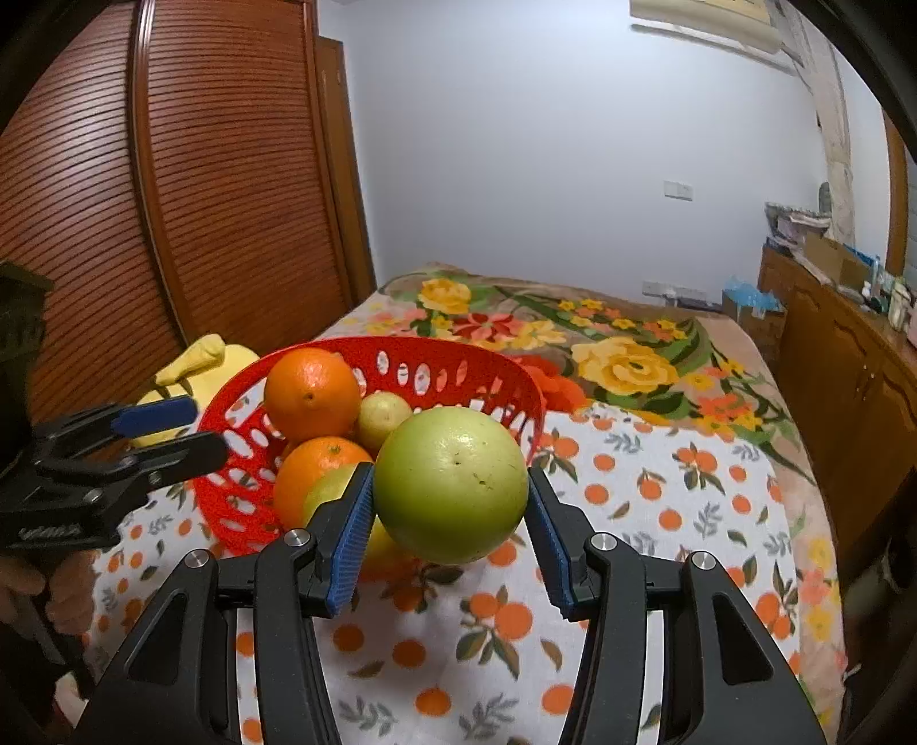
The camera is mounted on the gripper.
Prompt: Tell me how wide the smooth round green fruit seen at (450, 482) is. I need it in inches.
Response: 1.8 inches

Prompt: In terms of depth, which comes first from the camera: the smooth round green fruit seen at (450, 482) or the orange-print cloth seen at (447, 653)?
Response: The smooth round green fruit

